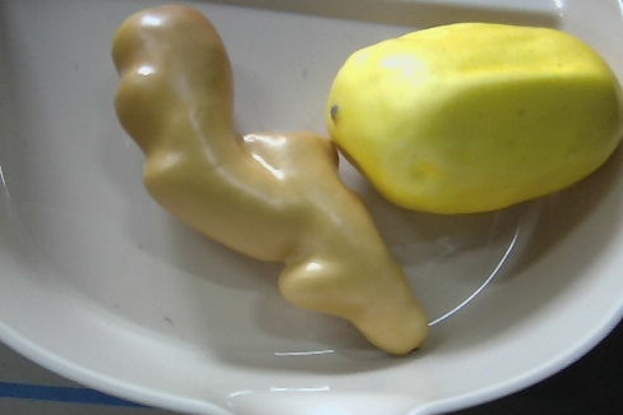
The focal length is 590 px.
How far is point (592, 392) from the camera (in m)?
0.36
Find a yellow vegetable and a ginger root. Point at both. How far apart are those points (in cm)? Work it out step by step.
Yellow vegetable: at (479, 116), depth: about 17.9 cm
Ginger root: at (263, 180), depth: about 18.1 cm
Offset across the image: about 6.8 cm
Depth offset = 18.1 - 17.9 = 0.2 cm
Total distance = sqrt(offset across the image^2 + depth offset^2) = sqrt(6.8^2 + 0.2^2) = 6.8 cm
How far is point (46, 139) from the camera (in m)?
0.20
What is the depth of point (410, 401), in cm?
15.9
